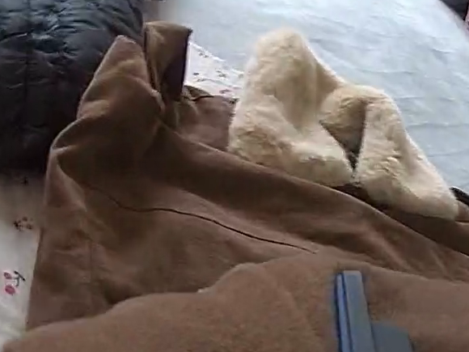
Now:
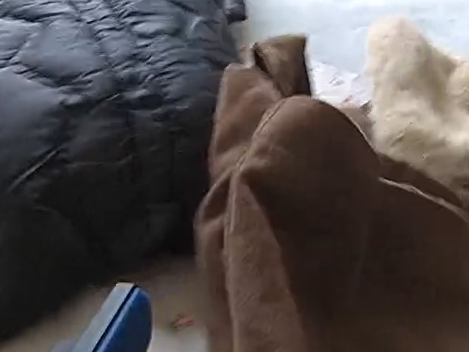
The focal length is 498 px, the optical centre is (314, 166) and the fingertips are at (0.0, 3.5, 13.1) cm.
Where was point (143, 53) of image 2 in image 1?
[58, 6]
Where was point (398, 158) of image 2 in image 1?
[235, 147]
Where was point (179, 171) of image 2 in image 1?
[57, 106]
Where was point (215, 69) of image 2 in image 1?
[111, 34]
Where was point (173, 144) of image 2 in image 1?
[56, 84]
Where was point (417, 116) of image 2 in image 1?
[271, 118]
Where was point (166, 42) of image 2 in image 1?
[79, 2]
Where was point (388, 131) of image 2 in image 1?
[241, 124]
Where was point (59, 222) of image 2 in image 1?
out of view
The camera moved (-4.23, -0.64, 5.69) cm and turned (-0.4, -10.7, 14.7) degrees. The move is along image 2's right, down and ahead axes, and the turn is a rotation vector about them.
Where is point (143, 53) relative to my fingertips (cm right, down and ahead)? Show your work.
Same point in image 1: (58, 6)
Lens distortion: too large to triangulate
Depth by eye ≈ 25.2 cm
Right of the camera ≈ -9.2 cm
Down from the camera ≈ -6.1 cm
From the fingertips = (right, down, depth) - fingertips = (-9.2, -6.1, 25.2) - (0.0, 3.5, 13.1) = (-9.2, -9.6, 12.1) cm
Between the fingers? no
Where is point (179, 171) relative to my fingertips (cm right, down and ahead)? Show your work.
Same point in image 1: (57, 106)
Lens distortion: too large to triangulate
Depth by eye ≈ 23.2 cm
Right of the camera = (x - centre x) * depth / focal length = (179 - 314) * 23.2 / 498 = -6.3 cm
Down from the camera = (y - centre y) * depth / focal length = (171 - 166) * 23.2 / 498 = 0.2 cm
From the fingertips = (right, down, depth) - fingertips = (-6.3, 0.2, 23.2) - (0.0, 3.5, 13.1) = (-6.3, -3.3, 10.1) cm
Between the fingers? no
